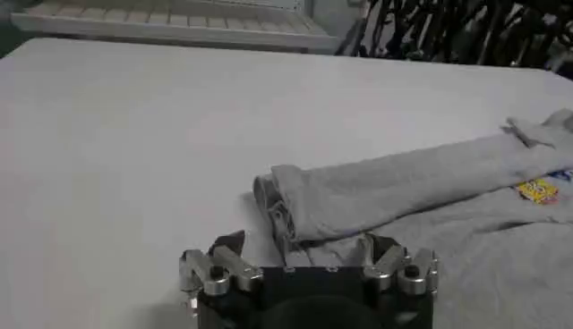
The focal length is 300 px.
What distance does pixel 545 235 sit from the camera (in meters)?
0.270

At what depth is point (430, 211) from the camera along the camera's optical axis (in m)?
0.279

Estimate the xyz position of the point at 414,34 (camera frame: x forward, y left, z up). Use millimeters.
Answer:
(1195, -516, 546)

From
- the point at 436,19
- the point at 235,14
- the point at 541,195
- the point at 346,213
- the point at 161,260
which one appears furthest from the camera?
the point at 436,19

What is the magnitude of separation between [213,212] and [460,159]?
29.5cm

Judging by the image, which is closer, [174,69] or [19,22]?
[174,69]

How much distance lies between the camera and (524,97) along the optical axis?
606 mm

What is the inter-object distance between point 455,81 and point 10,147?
716 mm

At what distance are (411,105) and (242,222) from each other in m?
0.370

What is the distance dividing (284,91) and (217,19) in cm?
68.9

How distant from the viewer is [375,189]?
11.07 inches

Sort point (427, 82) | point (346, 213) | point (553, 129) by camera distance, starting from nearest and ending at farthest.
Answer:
point (346, 213) → point (553, 129) → point (427, 82)

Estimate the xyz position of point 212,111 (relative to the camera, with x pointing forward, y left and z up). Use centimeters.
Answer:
(37.9, 9.6, 7.3)

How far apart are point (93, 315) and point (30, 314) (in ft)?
0.111

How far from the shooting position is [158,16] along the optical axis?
90.9cm

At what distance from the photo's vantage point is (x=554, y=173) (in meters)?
0.370

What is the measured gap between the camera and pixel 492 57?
4.317ft

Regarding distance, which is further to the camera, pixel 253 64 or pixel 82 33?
pixel 82 33

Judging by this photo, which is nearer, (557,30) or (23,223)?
(23,223)

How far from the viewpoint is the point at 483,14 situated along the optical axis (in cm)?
134.8

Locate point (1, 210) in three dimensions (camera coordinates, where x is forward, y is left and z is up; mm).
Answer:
(221, 215, -32)

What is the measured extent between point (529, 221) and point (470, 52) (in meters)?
1.380

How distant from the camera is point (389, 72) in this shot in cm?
60.0
